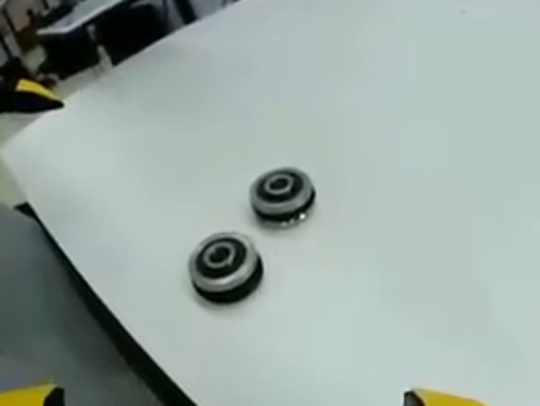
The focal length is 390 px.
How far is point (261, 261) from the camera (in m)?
0.23
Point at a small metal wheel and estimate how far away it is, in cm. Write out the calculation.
Pixel: (222, 265)
Endpoints: (193, 284), (258, 252)
Apparent size = √((258 − 193)² + (284 − 252)²) = 72 px
True size ≈ 4.2 cm
Depth = focal length × true size / apparent size = 390 × 4.2 / 72 = 22.8 cm
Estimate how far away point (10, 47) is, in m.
3.19
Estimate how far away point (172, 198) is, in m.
0.31
